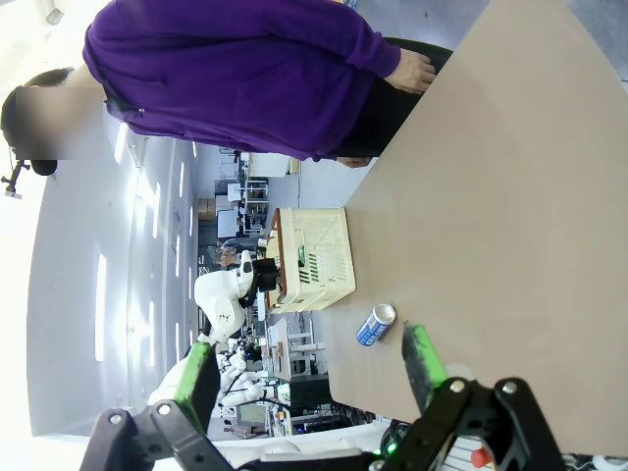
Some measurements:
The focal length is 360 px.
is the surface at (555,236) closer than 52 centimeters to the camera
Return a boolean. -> True
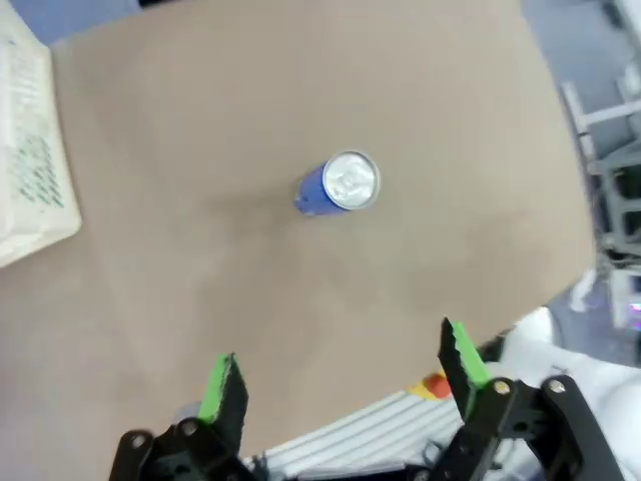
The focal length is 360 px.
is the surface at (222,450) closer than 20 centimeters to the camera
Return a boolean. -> True
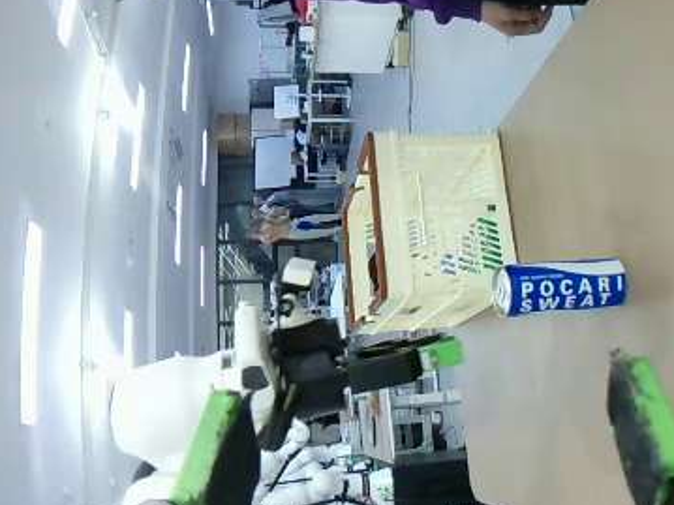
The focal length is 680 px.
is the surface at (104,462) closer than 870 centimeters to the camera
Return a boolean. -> True
